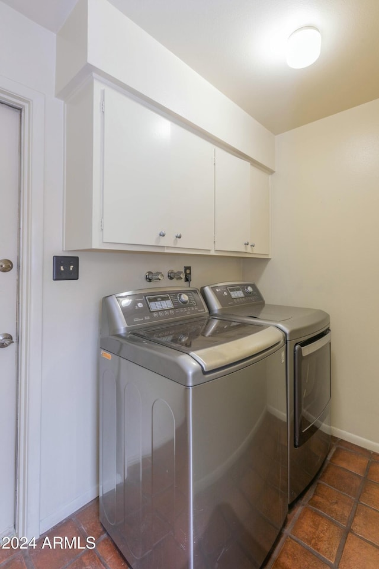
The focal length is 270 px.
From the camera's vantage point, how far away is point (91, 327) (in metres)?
1.47

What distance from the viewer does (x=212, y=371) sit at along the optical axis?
914 mm

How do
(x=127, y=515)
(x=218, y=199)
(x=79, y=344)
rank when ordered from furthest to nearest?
1. (x=218, y=199)
2. (x=79, y=344)
3. (x=127, y=515)

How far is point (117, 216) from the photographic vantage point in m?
1.24

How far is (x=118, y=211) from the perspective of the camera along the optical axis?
48.8 inches

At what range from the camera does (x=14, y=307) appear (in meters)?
1.29

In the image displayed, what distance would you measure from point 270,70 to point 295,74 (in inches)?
6.6

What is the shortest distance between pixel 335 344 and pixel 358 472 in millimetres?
824

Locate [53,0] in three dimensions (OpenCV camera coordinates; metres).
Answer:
(-0.59, -1.24, 1.17)

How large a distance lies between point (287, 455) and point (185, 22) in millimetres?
2178

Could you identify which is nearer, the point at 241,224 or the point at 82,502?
the point at 82,502

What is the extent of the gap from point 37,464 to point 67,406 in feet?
0.89

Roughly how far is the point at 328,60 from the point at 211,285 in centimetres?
148

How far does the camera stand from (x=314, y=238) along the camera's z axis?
2166 millimetres

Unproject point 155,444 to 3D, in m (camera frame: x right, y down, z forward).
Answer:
(-0.13, 0.59, 0.99)

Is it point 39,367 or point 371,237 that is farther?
point 371,237

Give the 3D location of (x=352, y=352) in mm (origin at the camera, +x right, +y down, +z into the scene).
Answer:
(1223, 513, 2004)

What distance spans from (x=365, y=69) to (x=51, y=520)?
3002 millimetres

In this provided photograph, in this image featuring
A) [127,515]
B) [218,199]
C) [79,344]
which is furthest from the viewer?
[218,199]

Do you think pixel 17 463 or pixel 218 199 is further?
pixel 218 199

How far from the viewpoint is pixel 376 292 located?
189cm

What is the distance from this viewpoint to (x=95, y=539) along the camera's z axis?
4.19ft

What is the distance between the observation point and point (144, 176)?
1346 millimetres
